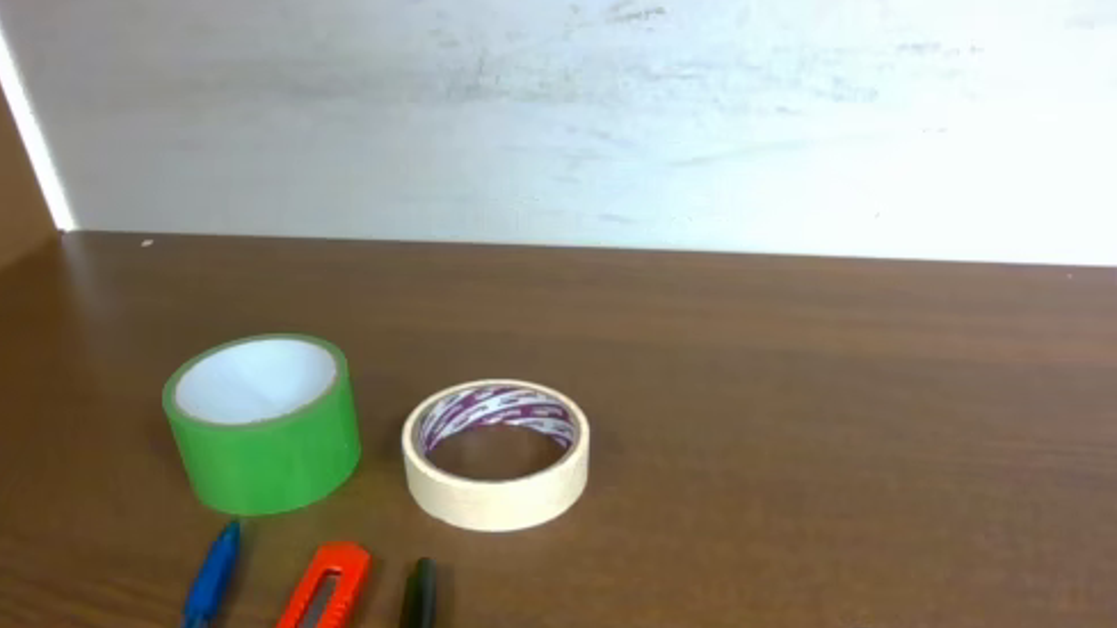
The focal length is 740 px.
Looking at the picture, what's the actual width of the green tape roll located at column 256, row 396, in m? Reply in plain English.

That'd be about 0.083 meters.

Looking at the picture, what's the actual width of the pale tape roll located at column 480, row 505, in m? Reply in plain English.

That'd be about 0.084 meters.

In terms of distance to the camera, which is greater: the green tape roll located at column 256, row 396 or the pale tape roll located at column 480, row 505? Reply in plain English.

The green tape roll, it's more distant.

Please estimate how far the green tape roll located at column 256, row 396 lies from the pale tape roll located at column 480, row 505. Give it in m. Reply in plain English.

approx 0.143 meters

